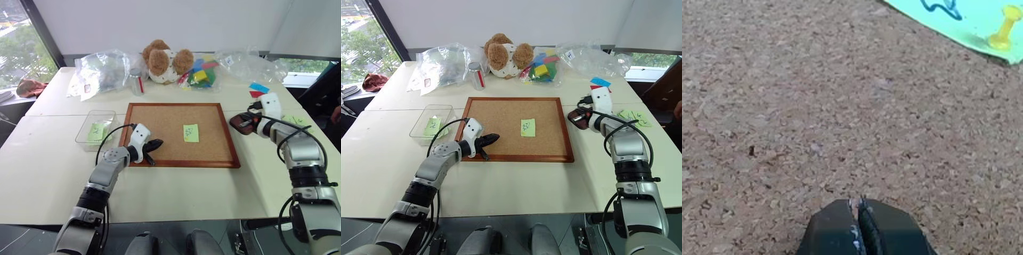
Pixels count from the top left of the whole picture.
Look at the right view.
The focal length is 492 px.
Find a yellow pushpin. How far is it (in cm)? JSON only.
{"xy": [1007, 28], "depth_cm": 15.4}
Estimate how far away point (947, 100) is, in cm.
13.9
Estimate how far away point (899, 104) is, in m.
0.14
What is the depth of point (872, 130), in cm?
13.0
